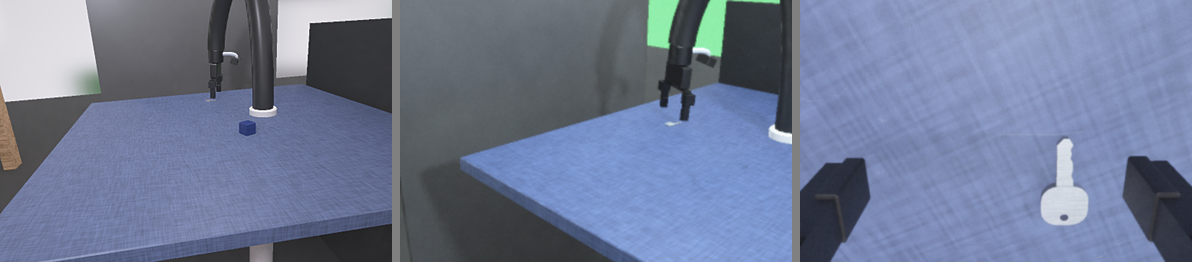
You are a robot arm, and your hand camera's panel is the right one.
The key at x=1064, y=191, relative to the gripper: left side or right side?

Right

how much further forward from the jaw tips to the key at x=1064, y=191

Approximately 16 millimetres

